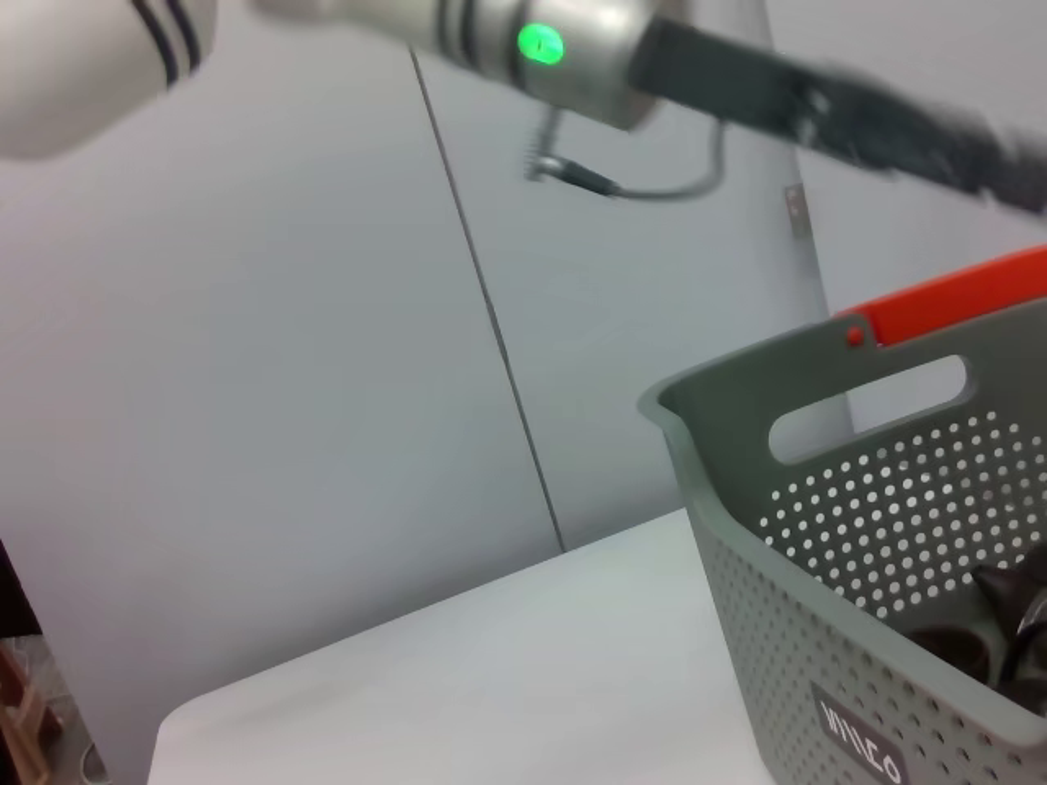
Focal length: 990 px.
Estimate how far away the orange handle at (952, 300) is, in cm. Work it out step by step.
Actual size: about 2.4 cm
Edges: (945, 276), (959, 322)
Apparent size = sqrt((959 - 945)^2 + (322 - 276)^2) = 48 px
Distance = focal length * actual size / apparent size = 990 * 2.4 / 48 = 49.5 cm
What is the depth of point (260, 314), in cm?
77.7
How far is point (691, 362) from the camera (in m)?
0.855
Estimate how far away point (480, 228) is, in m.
0.800
